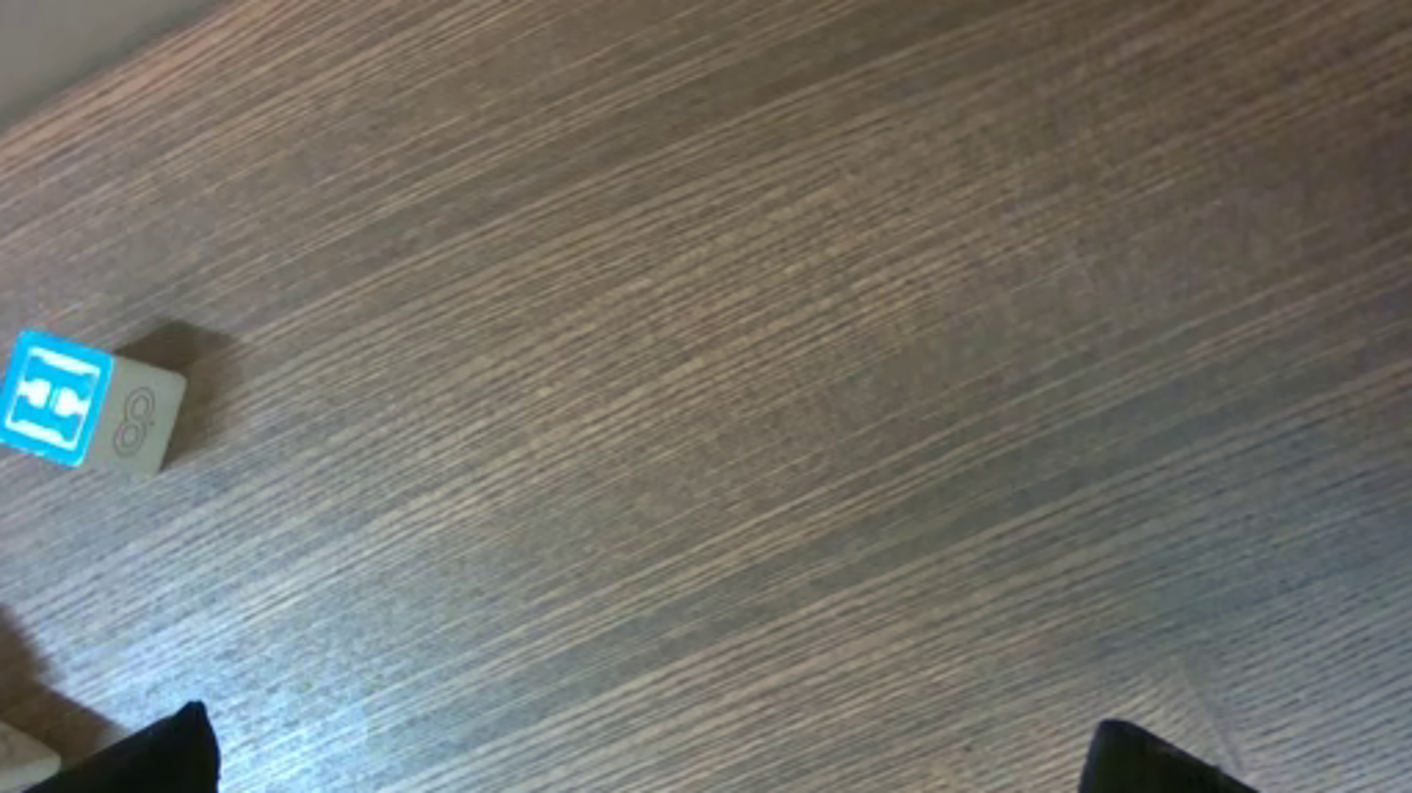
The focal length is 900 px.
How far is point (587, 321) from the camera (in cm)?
24.2
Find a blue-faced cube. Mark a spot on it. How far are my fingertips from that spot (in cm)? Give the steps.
Where the fingertips would meet: pixel (647, 763), depth ≈ 9.5 cm
Blue-faced cube: pixel (89, 404), depth ≈ 22.8 cm
Ahead = object depth - fingertip depth = 22.8 - 9.5 = 13.3 cm
Right of the fingertips ≈ -14.3 cm
Down from the fingertips ≈ -4.2 cm
Straight-line distance = √(ahead² + right² + down²) = √(13.3² + (-14.3)² + (-4.2)²) = 20.0 cm
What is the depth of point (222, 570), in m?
0.250
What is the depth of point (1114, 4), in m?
0.231
